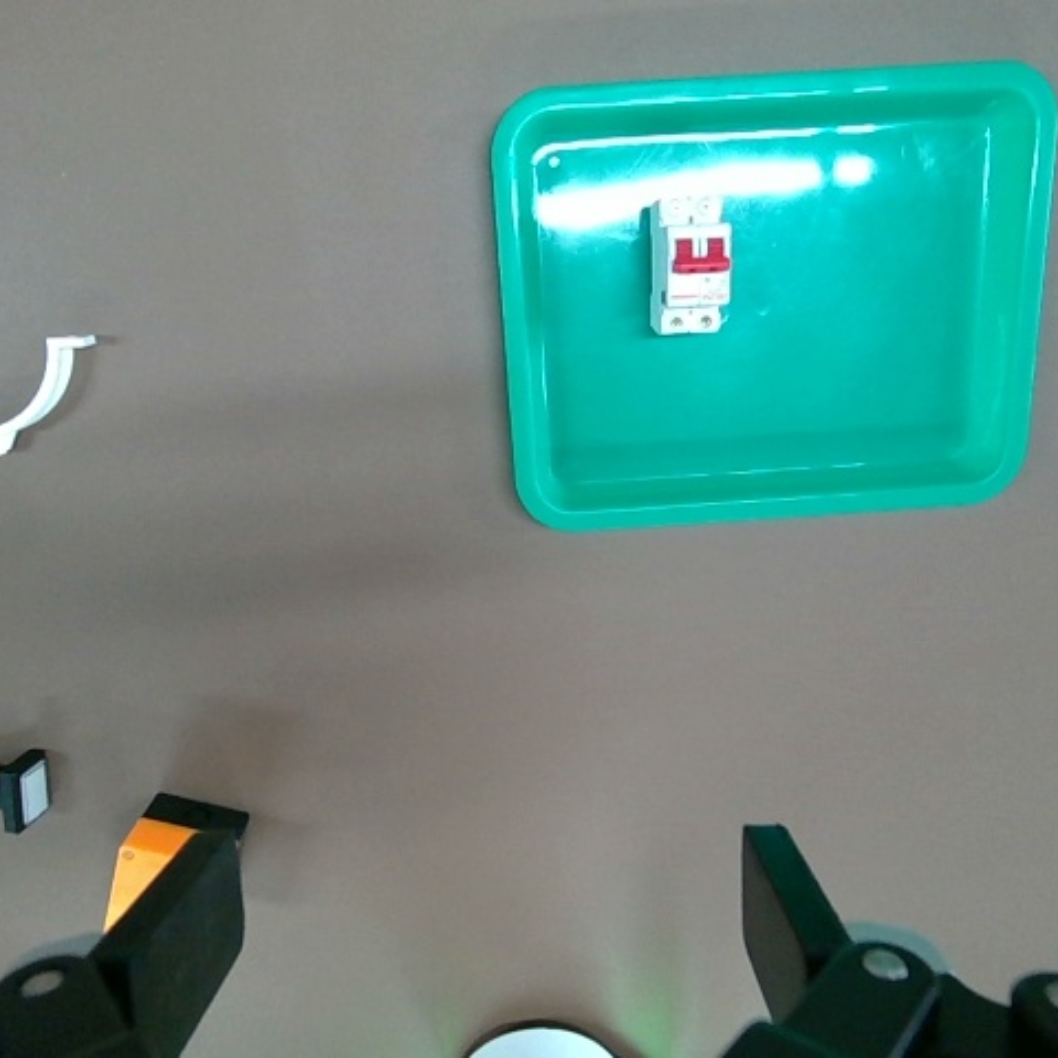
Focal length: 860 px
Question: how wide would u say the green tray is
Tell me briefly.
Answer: Measured across, the green tray comes to 0.334 m.

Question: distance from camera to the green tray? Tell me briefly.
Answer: From the viewpoint of this photo, the green tray is 0.562 m away.

